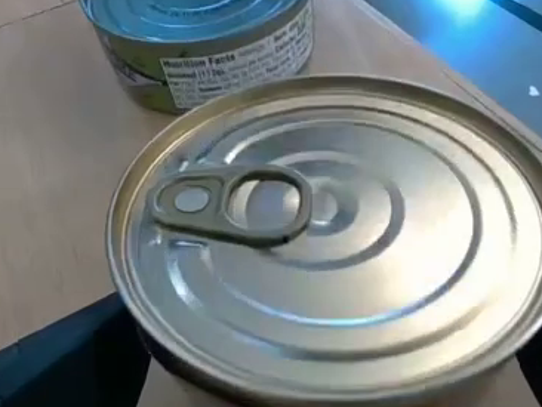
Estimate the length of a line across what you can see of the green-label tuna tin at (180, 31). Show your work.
Real span ≈ 7.6 cm
Edge pixels: (96, 31), (311, 31)
Span in the image = 311 - 96 = 215 px
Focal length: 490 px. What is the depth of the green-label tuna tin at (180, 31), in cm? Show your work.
Depth = focal length · real span / span in the image = 490 · 7.6 / 215 = 17.3 cm
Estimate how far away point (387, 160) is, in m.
0.09
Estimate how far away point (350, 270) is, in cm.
7.9
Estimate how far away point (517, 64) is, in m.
1.11
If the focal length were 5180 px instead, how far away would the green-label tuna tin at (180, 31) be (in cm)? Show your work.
Depth = focal length · real span / span in the image = 5180 · 7.6 / 215 = 183.1 cm
